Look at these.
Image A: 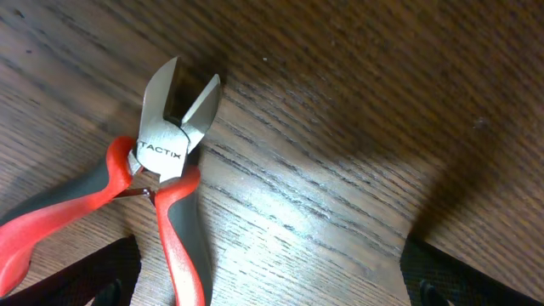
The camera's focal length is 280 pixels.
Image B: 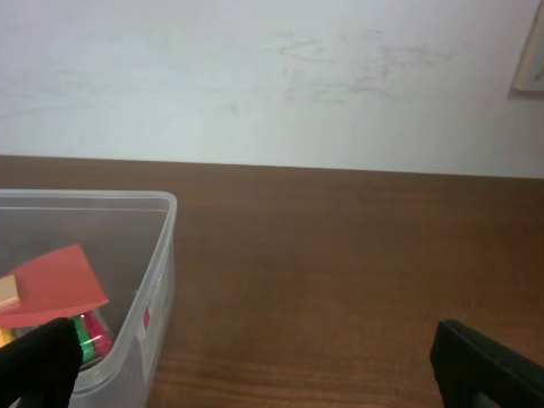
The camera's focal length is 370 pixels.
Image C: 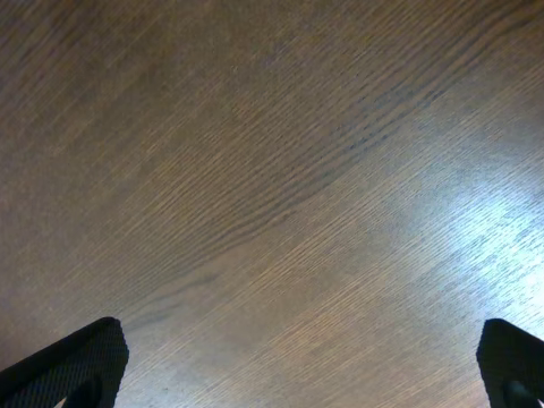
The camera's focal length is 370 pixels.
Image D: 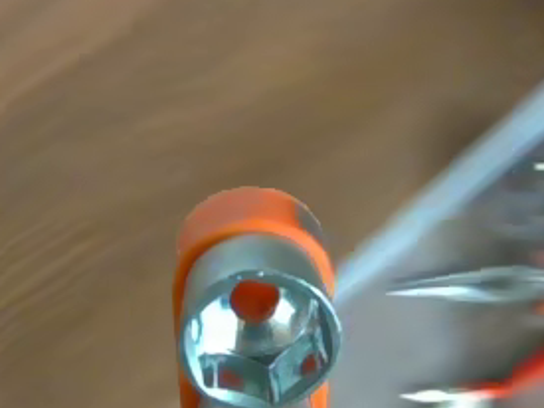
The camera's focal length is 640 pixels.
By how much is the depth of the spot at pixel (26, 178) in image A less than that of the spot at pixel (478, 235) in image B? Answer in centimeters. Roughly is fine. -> 36 cm.
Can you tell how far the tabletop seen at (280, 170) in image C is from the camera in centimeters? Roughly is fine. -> 25 cm.
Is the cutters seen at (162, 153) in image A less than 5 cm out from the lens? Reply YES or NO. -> NO.
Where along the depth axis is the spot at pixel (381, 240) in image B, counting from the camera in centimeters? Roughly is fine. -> 43 cm.
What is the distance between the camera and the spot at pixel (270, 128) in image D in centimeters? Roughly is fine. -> 34 cm.
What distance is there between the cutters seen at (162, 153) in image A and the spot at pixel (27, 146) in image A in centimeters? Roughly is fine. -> 5 cm.
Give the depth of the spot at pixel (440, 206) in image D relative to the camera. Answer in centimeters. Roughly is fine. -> 33 cm.
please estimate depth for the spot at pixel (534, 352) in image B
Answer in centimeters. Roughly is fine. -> 30 cm.
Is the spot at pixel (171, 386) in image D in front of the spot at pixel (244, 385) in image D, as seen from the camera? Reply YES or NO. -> NO.
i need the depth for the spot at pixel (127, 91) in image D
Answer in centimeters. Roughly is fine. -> 35 cm.
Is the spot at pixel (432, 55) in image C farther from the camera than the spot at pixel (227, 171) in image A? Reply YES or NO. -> YES.
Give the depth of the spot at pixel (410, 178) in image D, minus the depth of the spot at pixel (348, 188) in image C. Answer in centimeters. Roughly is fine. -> 9 cm.
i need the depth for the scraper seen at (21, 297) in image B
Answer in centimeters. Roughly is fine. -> 25 cm.
